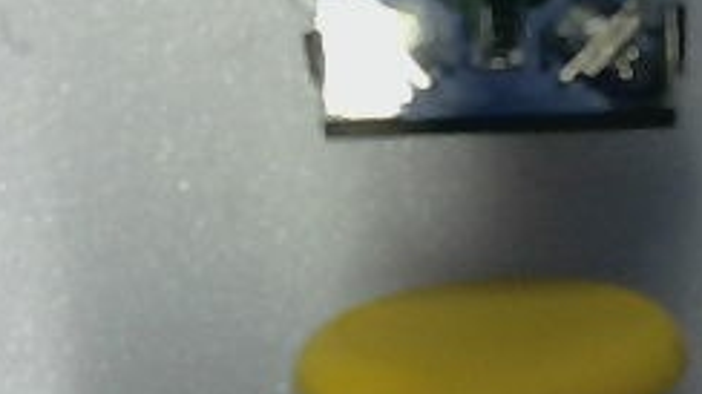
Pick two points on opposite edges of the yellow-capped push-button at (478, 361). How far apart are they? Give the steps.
Actual size ≈ 3.9 cm
Endpoints: (296, 379), (683, 342)
Apparent size = √((683 − 296)² + (379 − 342)²) = 389 px
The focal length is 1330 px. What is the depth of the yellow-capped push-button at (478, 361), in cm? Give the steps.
Depth = focal length × actual size ÷ apparent size = 1330 × 3.9 ÷ 389 = 13.3 cm
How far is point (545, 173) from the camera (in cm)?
15.0
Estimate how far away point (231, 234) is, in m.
0.151
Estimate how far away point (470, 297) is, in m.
0.143
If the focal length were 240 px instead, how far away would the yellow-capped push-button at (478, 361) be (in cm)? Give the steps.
Depth = focal length × actual size ÷ apparent size = 240 × 3.9 ÷ 389 = 2.4 cm
